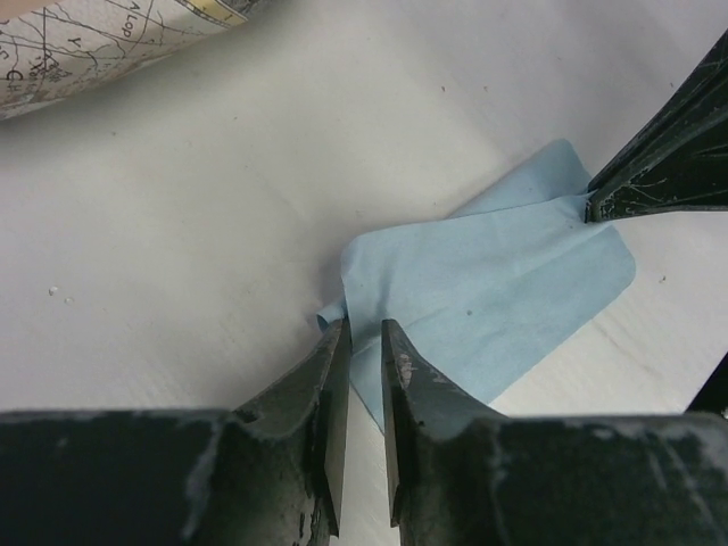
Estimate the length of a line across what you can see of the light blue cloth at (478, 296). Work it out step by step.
Real size ≈ 6.7 cm
Edges: (439, 221), (520, 375)
Size in the image = √((520 − 439)² + (375 − 221)²) = 174 px
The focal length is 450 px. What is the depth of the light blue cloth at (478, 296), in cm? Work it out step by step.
Depth = focal length × real size ÷ size in the image = 450 × 6.7 ÷ 174 = 17.3 cm
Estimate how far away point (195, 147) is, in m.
0.16
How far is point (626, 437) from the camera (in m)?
0.03
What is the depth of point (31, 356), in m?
0.13
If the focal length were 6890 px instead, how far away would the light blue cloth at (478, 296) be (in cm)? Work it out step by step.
Depth = focal length × real size ÷ size in the image = 6890 × 6.7 ÷ 174 = 265.3 cm
